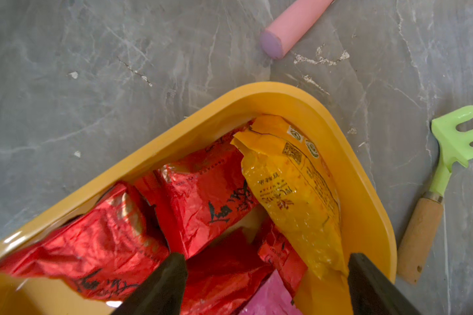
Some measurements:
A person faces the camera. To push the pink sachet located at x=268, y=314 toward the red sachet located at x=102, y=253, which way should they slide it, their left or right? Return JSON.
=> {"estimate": "right"}
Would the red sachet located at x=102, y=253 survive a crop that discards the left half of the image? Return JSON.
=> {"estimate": "no"}
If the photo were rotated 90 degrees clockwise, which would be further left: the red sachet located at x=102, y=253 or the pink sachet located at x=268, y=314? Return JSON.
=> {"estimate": "the pink sachet"}
